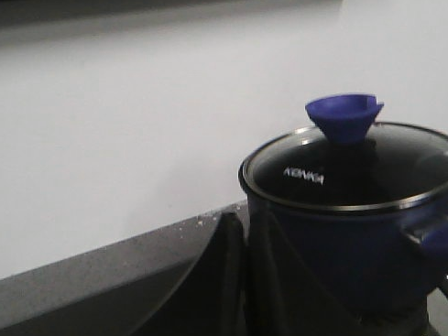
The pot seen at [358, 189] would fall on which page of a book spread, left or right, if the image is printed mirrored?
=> Left.
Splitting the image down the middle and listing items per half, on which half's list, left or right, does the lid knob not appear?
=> Left.
